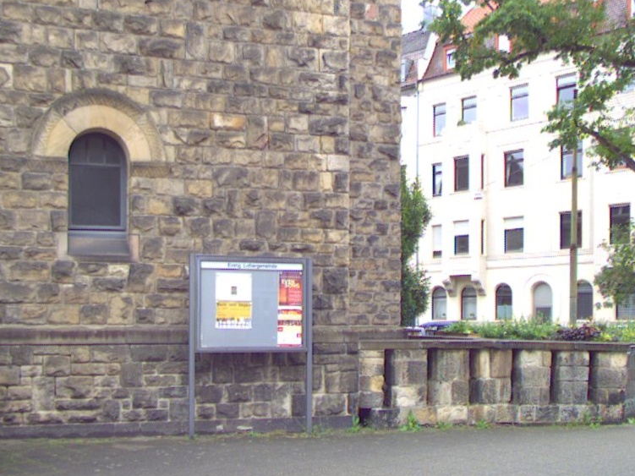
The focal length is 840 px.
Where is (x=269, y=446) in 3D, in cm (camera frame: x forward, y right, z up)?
(860, -50, -209)

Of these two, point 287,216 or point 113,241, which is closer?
point 113,241

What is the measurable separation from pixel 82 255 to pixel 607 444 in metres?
6.22

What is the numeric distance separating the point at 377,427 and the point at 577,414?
9.51 feet

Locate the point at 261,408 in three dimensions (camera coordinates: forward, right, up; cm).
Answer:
(967, -65, -192)

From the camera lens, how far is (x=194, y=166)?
32.1 ft

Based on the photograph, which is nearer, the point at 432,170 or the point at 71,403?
the point at 71,403

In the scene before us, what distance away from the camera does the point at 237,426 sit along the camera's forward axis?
9584 millimetres

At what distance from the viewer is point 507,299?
166 ft

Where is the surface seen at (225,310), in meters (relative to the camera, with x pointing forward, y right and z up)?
(9.41, -1.05, -0.79)

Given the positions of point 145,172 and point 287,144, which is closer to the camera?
point 145,172

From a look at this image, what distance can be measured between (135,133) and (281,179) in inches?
71.7

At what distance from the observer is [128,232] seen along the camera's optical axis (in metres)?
9.52

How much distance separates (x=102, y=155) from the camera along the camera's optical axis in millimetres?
11123

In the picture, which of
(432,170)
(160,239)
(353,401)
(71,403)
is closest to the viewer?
(71,403)

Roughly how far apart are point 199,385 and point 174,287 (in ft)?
3.67

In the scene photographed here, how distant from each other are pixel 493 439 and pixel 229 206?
3958 mm

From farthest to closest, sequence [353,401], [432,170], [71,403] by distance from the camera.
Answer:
[432,170] > [353,401] > [71,403]

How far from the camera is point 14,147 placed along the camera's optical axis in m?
9.02

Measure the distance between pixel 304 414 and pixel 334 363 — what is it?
0.69 meters

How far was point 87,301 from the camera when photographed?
9.18 metres

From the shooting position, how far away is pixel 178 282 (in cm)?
957

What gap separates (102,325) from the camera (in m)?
9.22
